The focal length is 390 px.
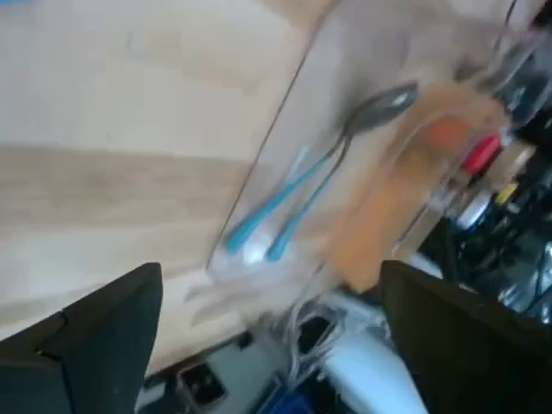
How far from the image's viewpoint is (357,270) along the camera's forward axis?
0.479m

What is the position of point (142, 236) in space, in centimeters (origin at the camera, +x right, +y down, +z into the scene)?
(-8.2, 1.8, 23.1)

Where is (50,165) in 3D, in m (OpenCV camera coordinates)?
(-0.097, -0.018, 0.158)

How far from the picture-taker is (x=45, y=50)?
13.1 centimetres

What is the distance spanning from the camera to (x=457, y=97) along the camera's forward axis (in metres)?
0.410

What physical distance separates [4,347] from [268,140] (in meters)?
0.229

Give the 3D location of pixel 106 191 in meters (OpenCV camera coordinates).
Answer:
(-0.086, -0.008, 0.189)

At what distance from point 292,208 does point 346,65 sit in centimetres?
13.6

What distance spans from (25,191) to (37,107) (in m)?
0.038

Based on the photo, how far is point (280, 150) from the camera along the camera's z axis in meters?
0.291

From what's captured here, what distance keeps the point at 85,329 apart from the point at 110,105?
12.6cm

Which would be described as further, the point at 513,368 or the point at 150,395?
the point at 150,395

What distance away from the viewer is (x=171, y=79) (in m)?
0.179

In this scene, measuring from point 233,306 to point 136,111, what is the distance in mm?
273

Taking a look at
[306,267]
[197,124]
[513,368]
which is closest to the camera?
[513,368]

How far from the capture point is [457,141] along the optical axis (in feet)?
1.345

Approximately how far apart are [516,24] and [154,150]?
0.561m

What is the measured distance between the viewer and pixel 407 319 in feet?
0.313

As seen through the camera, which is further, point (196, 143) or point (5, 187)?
point (196, 143)

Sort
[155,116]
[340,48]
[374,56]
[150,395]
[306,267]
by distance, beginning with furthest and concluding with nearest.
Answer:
[306,267], [150,395], [374,56], [340,48], [155,116]

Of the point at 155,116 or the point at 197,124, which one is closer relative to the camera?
the point at 155,116

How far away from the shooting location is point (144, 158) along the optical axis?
195 millimetres

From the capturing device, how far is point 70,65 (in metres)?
0.140
